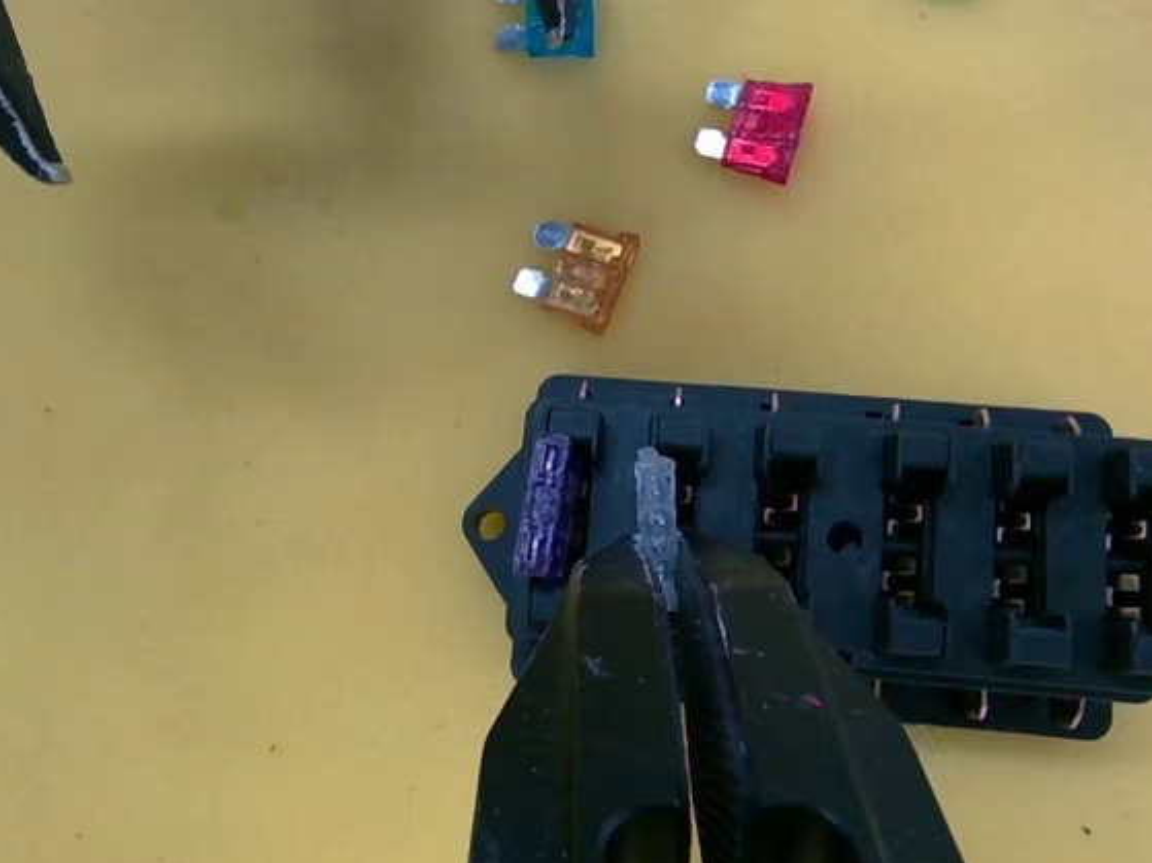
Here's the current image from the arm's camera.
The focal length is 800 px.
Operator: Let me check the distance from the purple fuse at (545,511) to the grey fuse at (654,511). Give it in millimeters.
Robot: Around 23 millimeters
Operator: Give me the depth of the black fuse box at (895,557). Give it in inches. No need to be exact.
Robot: Around 5 inches
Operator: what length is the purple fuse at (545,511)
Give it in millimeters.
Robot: Around 22 millimeters
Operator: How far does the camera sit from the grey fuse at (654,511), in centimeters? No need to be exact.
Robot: Around 10 centimeters
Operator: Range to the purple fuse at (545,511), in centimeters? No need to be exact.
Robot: Around 12 centimeters
